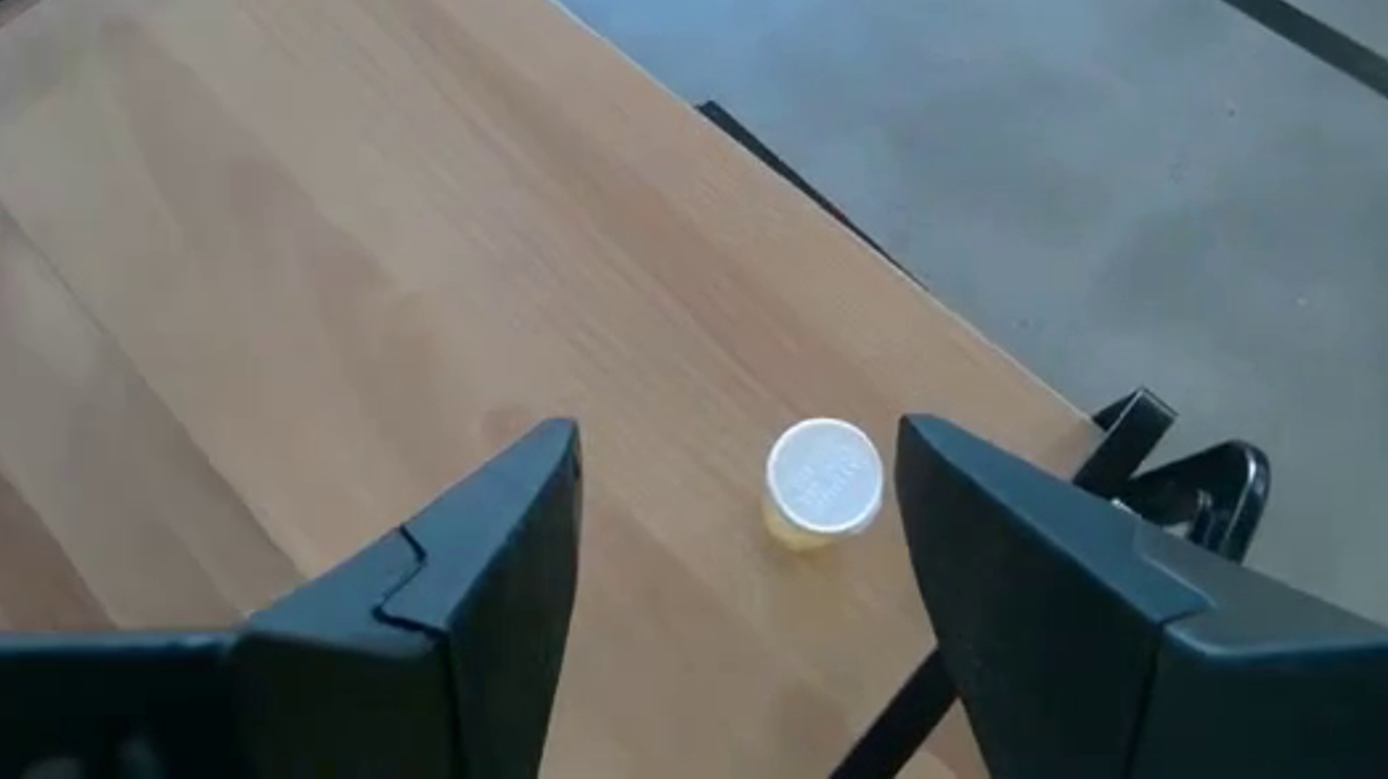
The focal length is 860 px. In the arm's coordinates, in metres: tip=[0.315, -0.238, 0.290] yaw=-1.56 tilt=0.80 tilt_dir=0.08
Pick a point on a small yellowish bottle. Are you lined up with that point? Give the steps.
Small yellowish bottle: at (827, 483)
Where the gripper would land if it went straight down: (741, 591)
Offset right in the picture ≈ 0.019 m
Offset up in the picture ≈ 0.017 m
Picture right, in the arm's axes = (cos(yaw), sin(yaw)) = (cos(-1.56), sin(-1.56)) = (0.011, -1.000)
Picture up, in the arm's axes = (-sin(yaw), cos(yaw)) = (1.000, 0.011)
Move = offset right × picture right + offset up × picture up = 0.019 × (0.011, -1.000) + 0.017 × (1.000, 0.011) = (0.017, -0.019) m
New position = tip + move = (0.315, -0.238) + (0.017, -0.019) = (0.332, -0.257) m
Distance to move = √(0.017² + (-0.019)²) = 0.025 m
Lined up (within 0.02 m)? 0.025 ≥ 0.02, so no
